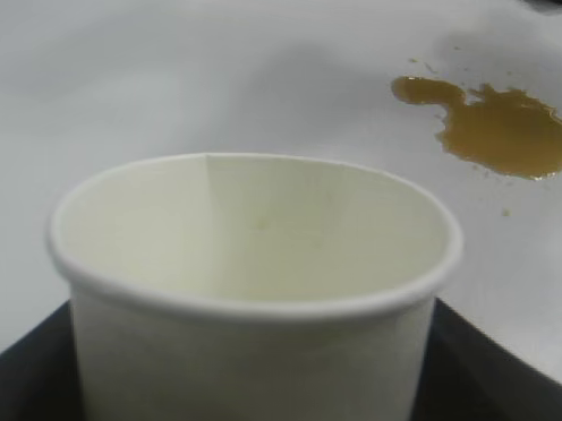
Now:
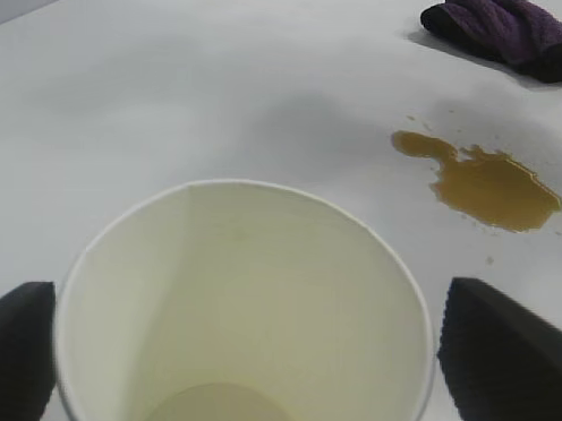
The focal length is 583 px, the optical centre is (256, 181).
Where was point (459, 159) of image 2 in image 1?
[468, 101]
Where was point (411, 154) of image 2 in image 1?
[415, 102]
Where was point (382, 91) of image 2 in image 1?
[380, 33]
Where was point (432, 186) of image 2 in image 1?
[438, 135]
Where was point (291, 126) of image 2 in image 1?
[282, 83]
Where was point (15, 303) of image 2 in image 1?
on the gripper
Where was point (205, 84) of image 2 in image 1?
[187, 46]
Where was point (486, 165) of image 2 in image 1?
[498, 106]
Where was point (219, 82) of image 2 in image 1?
[202, 42]
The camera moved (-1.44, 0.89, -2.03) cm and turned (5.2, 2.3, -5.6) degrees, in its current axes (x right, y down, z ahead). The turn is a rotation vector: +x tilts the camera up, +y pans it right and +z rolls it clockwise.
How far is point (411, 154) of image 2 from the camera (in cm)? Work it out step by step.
Match in image 1: (415, 102)
Lens distortion: small
Without the rotation = (415, 102) rotated by (-5.2, -2.3, 5.6) degrees = (393, 170)
Parallax in x = 393 - 411 = -18 px
Pixels from centre = 393 - 256 = 137 px
Depth = (focal length * move right - pixels from centre * move ahead) / parallax = (583 * (-1.44) - 137 * (-2.03)) / (-18) = (-839.52 - (-278.11)) / (-18) = -561.41 / (-18) = 31.2 cm
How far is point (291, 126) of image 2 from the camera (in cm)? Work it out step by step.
Match in image 1: (282, 83)
Lens distortion: small
Without the rotation = (282, 83) rotated by (-5.2, -2.3, 5.6) degrees = (265, 139)
Parallax in x = 265 - 291 = -26 px
Pixels from centre = 265 - 256 = 9 px
Depth = (focal length * move right - pixels from centre * move ahead) / parallax = (583 * (-1.44) - 9 * (-2.03)) / (-26) = (-839.52 - (-18.27)) / (-26) = -821.25 / (-26) = 31.6 cm
